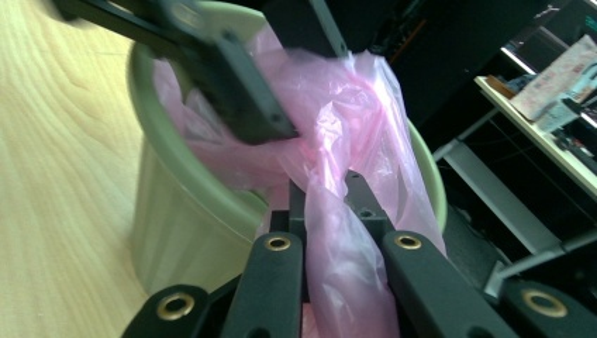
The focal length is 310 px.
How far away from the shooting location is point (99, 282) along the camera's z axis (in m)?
0.248

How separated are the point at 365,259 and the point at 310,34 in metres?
0.078

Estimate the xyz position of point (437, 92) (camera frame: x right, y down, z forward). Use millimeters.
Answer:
(719, -396, 1576)

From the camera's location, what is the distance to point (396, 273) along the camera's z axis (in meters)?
0.060

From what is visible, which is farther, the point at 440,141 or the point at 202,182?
the point at 440,141

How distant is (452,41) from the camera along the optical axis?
5.034ft

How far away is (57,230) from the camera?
10.05 inches

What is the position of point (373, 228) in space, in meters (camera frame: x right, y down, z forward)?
(0.019, 0.015, 0.077)

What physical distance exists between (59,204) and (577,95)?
163.7cm

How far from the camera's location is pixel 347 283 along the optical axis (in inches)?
2.57

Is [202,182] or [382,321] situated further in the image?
[202,182]

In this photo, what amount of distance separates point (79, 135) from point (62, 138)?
15 mm

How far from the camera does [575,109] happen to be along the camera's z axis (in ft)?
3.723

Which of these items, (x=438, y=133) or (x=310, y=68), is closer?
(x=310, y=68)

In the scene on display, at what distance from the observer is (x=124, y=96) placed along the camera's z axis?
37.9 cm

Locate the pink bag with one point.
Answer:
(338, 127)

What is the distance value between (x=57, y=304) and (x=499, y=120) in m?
1.931

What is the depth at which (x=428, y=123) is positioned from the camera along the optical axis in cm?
168.6
